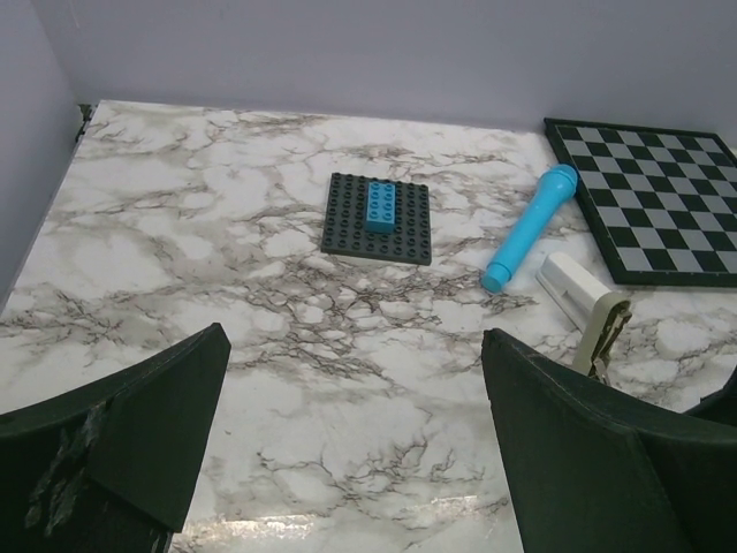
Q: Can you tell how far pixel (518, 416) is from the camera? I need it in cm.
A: Around 11.3 cm
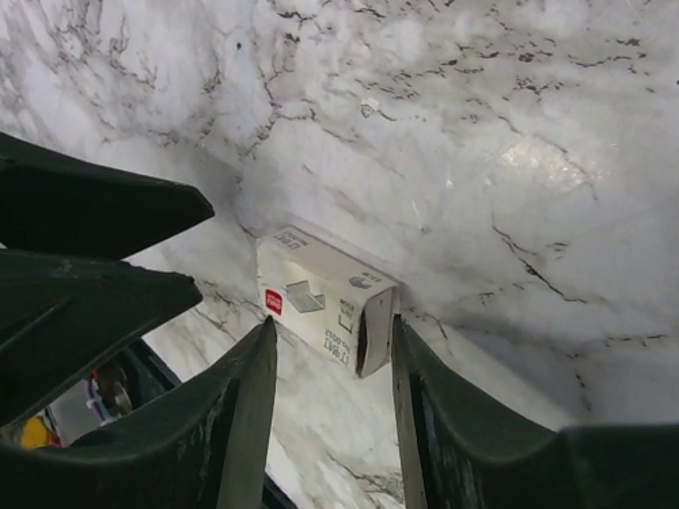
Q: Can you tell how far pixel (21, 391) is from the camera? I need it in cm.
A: Around 17.4 cm
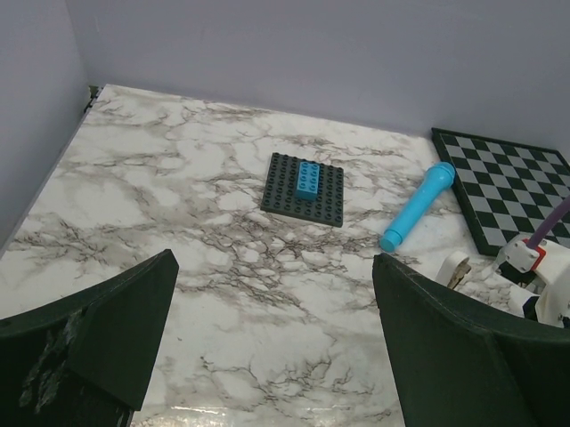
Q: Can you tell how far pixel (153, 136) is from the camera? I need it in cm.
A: Around 58.4 cm
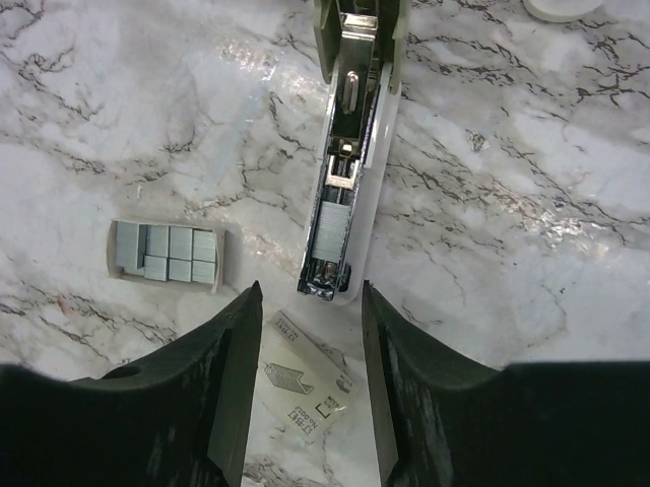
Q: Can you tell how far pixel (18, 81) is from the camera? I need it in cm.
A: Around 20.6 cm
